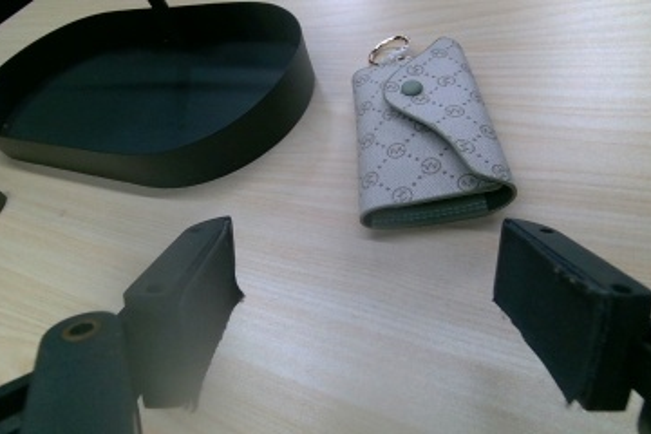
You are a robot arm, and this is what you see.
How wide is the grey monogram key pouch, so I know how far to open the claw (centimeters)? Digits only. 6.1
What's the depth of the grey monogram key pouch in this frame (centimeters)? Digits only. 16.9
